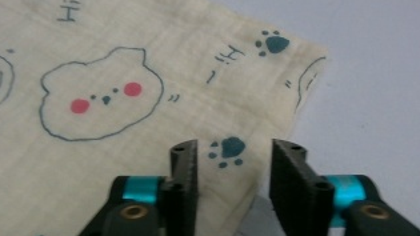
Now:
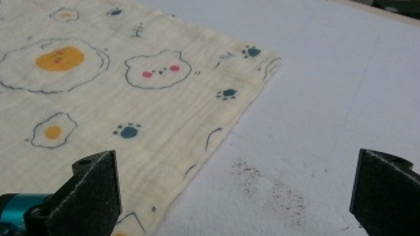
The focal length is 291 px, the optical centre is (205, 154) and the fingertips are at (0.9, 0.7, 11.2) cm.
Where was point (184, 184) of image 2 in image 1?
out of view
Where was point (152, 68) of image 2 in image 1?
[91, 91]
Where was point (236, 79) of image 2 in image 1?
[246, 109]
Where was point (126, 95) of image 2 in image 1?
[37, 161]
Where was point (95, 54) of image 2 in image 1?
out of view
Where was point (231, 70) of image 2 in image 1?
[237, 87]
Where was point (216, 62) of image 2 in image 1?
[209, 71]
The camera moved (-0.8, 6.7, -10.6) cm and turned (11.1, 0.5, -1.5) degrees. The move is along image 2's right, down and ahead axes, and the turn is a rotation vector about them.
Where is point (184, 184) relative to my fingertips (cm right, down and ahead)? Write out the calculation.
Match in image 1: out of view, so can't triangulate
Estimated depth: about 16.9 cm
Right of the camera = (x - centre x) * depth / focal length = (184 - 205) * 16.9 / 291 = -1.2 cm
Down from the camera = (y - centre y) * depth / focal length = (184 - 154) * 16.9 / 291 = 1.7 cm
Offset = (right, down, depth) - fingertips = (-1.2, 1.7, 16.9) - (0.9, 0.7, 11.2) = (-2.1, 1.0, 5.7) cm
Is that point where the fingertips would close? no
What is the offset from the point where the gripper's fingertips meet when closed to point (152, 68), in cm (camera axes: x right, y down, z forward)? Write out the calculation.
Match in image 1: (91, 91)
Lens distortion: small
Corrected for the turn = (91, 91) rotated by (-11.1, -0.5, 1.5) degrees = (92, 145)
Shift in y = 145 - 68 = 77 px
Pixels from centre = 145 - 154 = -9 px
Depth = (focal length * move down - pixels from centre * move ahead) / shift = (291 * 6.7 - (-9) * (-10.6)) / 77 = (1949.7 - 95.4) / 77 = 1854.3 / 77 = 24.1 cm
Right of the camera = (x - centre x) * depth / focal length = (152 - 205) * 24.1 / 291 = -4.4 cm
Down from the camera = (y - centre y) * depth / focal length = (68 - 154) * 24.1 / 291 = -7.1 cm
Offset = (right, down, depth) - fingertips = (-4.4, -7.1, 24.1) - (0.9, 0.7, 11.2) = (-5.3, -7.8, 12.9) cm
Is that point where the fingertips would close? no
